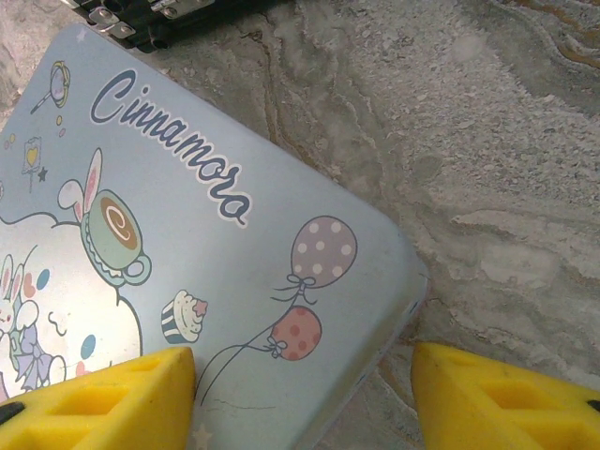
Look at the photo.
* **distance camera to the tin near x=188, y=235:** 99 millimeters
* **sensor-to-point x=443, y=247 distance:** 144 millimeters
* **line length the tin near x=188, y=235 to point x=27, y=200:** 79 millimeters
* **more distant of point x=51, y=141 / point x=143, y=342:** point x=51, y=141
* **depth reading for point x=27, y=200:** 133 millimeters
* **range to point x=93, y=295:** 110 millimeters
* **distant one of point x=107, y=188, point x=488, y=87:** point x=488, y=87
